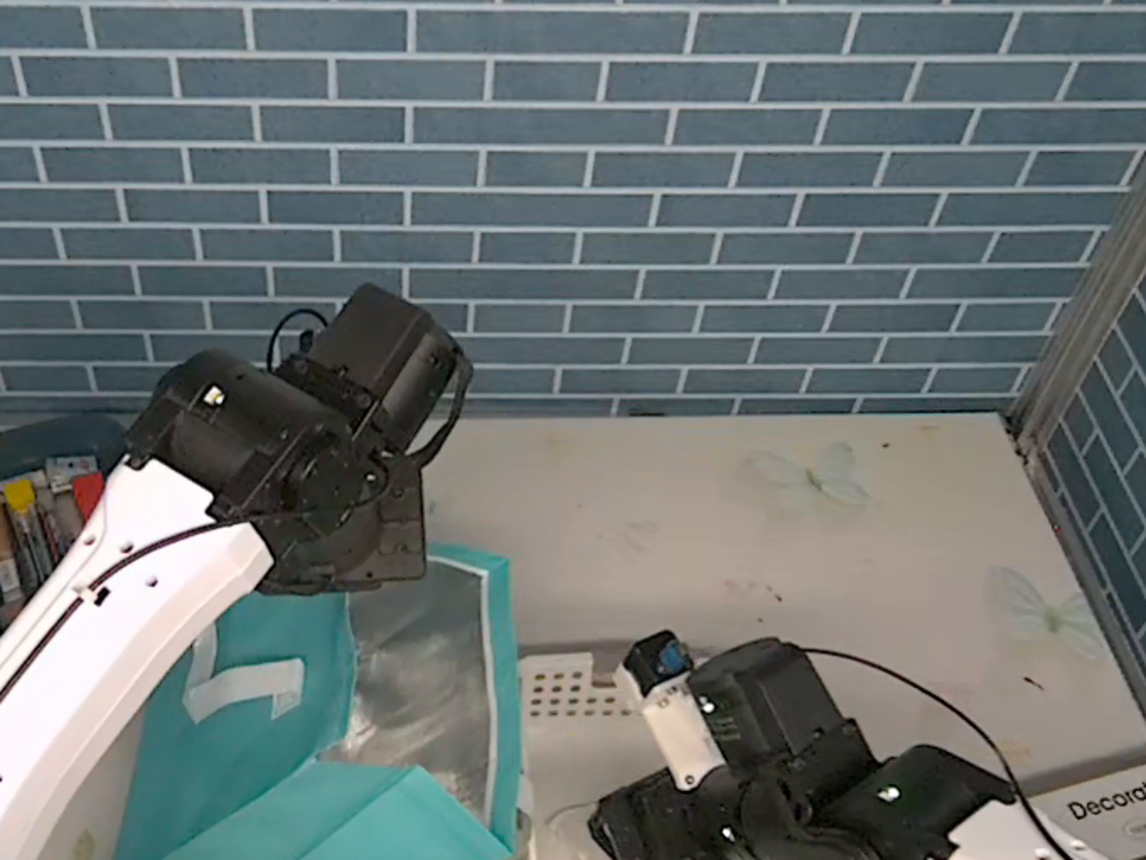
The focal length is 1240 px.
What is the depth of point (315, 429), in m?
0.508
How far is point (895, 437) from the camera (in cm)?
124.3
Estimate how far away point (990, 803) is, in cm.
58.3
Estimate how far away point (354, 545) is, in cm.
62.2
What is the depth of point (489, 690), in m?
0.856
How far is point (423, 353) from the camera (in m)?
0.588
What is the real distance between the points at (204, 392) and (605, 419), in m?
0.823
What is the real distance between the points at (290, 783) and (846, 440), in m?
0.772
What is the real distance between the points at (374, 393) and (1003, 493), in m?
0.871
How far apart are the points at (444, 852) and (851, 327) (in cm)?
70.8
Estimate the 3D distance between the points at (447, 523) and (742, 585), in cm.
27.3
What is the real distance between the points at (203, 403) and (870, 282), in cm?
83.9
